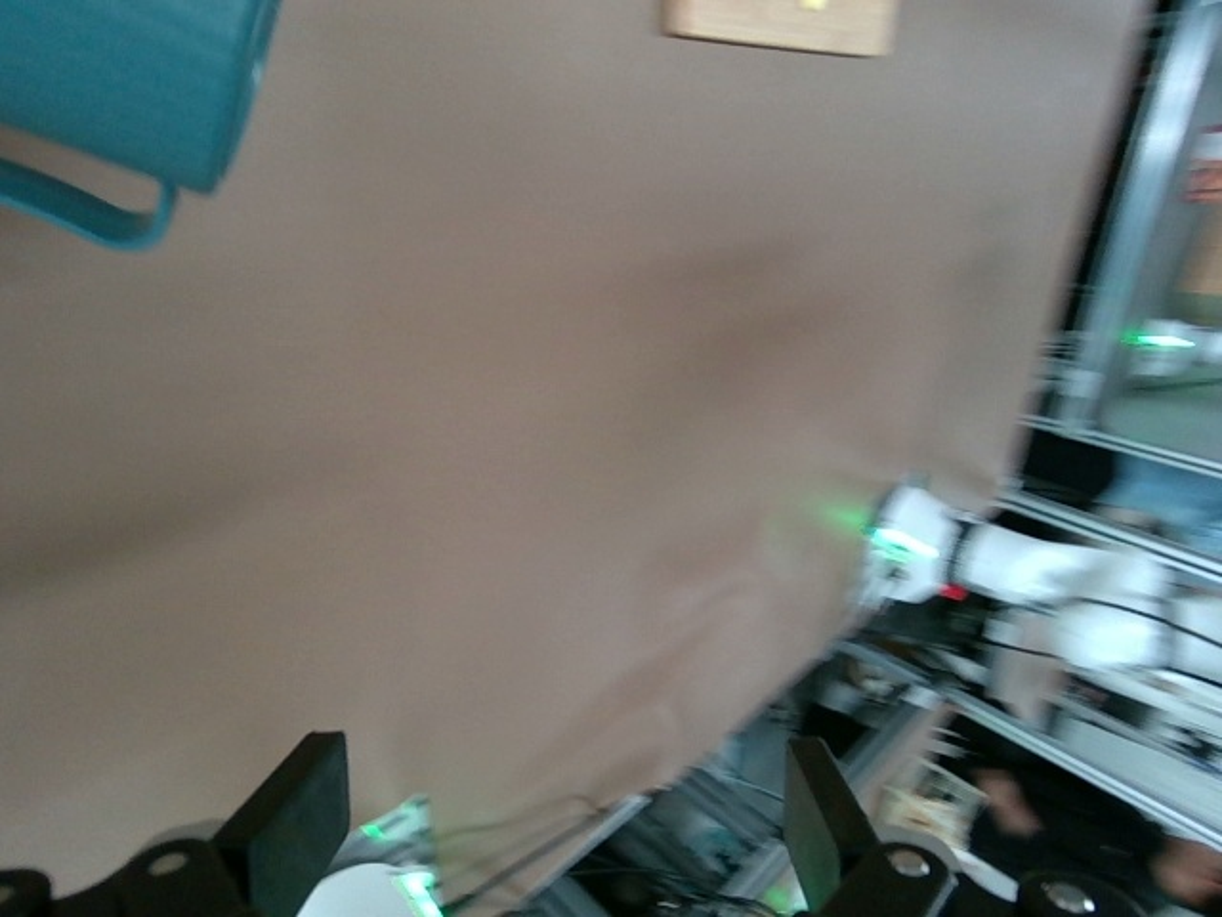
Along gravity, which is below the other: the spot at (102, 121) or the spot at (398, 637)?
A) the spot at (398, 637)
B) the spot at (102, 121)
A
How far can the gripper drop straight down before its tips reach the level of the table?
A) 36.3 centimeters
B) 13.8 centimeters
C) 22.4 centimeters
A
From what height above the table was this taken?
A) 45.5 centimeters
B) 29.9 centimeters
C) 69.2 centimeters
A
